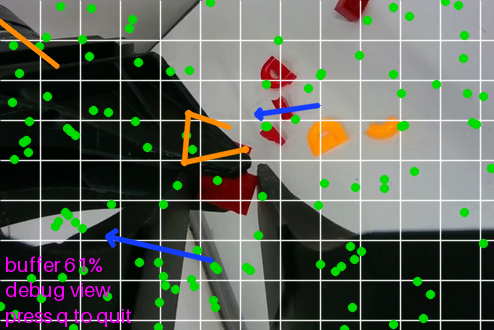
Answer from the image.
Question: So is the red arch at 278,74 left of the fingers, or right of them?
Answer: right

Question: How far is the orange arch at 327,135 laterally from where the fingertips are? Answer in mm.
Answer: 123 to the right

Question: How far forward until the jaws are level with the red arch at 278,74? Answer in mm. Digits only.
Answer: 293

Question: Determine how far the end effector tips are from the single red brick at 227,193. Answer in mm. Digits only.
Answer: 10

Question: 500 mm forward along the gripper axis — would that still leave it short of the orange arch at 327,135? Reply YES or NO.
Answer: NO.

